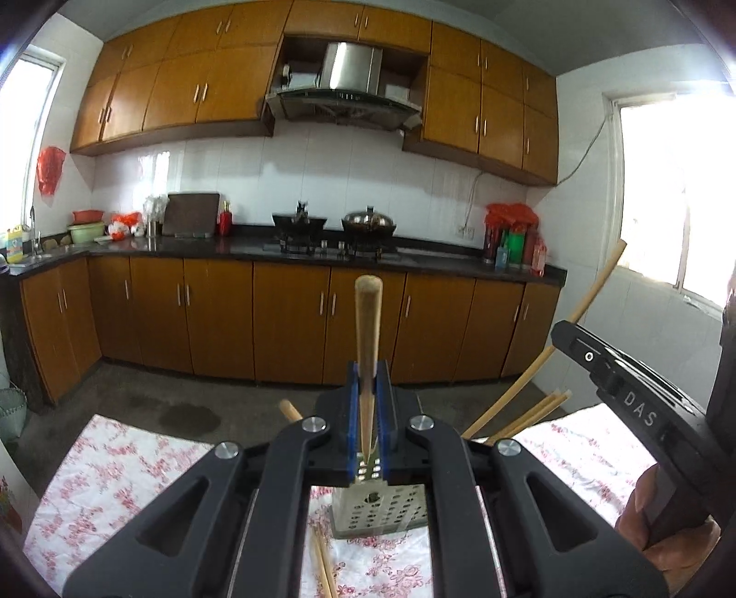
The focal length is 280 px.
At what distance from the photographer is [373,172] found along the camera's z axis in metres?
1.72

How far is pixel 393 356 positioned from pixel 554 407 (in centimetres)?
135.6

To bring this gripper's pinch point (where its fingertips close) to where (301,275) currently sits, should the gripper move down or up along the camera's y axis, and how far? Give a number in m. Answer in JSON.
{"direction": "up", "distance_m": 0.149}

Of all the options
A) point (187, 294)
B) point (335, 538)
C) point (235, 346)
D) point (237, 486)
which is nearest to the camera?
point (237, 486)

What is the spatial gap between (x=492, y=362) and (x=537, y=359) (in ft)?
5.44

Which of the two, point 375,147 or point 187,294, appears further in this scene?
point 375,147

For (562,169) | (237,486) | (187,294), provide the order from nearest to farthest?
(237,486) < (187,294) < (562,169)

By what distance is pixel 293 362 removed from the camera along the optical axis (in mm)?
1412

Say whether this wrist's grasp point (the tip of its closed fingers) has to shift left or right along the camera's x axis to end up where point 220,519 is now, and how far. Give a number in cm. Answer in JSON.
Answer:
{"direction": "left", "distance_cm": 3.2}

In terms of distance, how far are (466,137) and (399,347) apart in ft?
4.21

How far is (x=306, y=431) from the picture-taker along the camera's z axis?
73mm

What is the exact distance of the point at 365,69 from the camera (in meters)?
1.23

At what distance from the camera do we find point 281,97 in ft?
3.68

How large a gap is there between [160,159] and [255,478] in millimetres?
2215

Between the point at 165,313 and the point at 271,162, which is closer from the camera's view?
the point at 165,313

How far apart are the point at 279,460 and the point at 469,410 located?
1.61 meters

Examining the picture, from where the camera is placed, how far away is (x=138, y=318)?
117.8 centimetres

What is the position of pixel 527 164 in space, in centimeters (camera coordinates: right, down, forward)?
(106.6, -89.7, 149.7)

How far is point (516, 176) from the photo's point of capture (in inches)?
67.42

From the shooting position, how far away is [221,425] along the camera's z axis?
1091 millimetres

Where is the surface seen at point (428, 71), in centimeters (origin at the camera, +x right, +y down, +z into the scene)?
(36.3, -133.9, 122.9)

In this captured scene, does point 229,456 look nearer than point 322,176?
Yes

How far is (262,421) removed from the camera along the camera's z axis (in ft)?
3.90

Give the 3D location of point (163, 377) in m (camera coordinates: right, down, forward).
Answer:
(-1.184, 0.452, 1.286)

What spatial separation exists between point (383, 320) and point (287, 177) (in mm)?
1082

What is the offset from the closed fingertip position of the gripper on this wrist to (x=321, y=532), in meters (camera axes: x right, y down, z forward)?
(-0.053, 0.240, 0.117)

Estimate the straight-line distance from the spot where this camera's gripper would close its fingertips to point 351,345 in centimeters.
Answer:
132.2
